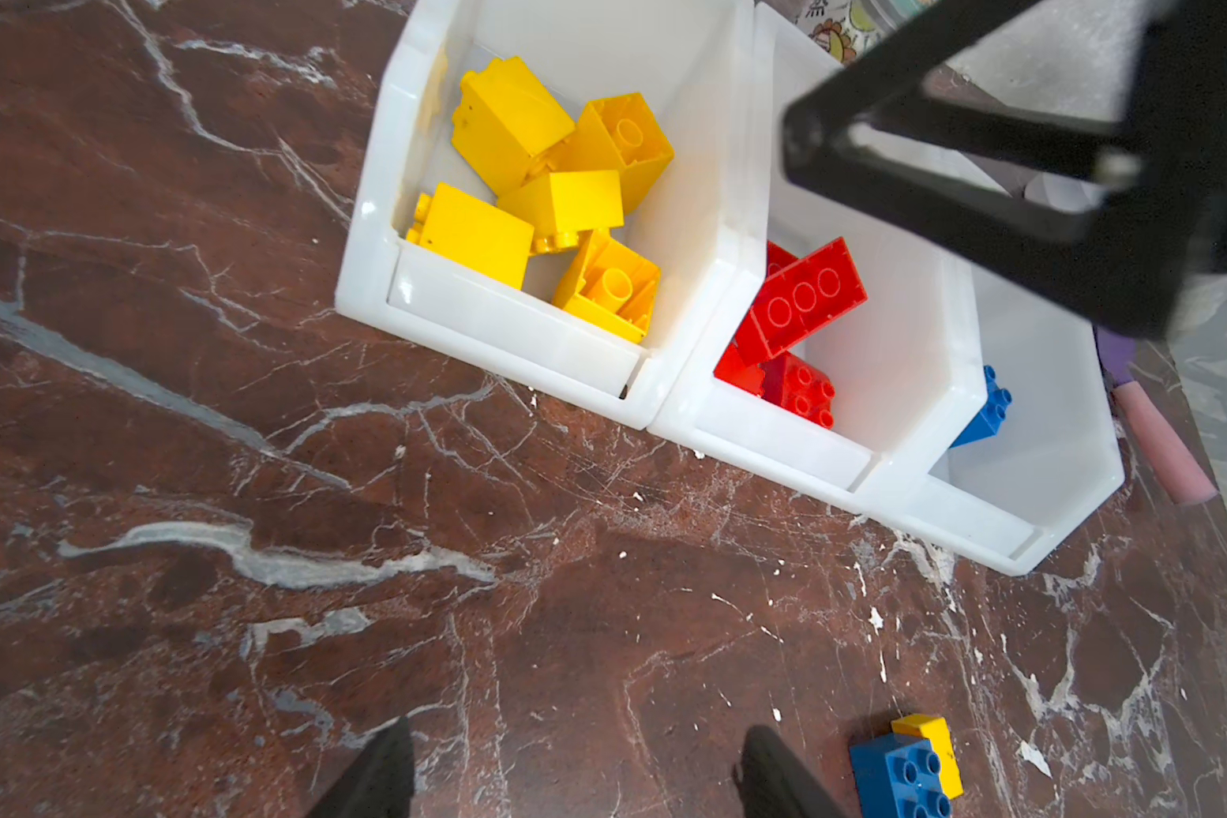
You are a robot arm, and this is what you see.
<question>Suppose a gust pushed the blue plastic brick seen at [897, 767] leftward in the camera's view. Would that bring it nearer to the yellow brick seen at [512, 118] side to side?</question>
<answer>yes</answer>
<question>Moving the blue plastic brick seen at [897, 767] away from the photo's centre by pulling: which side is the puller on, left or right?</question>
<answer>right</answer>
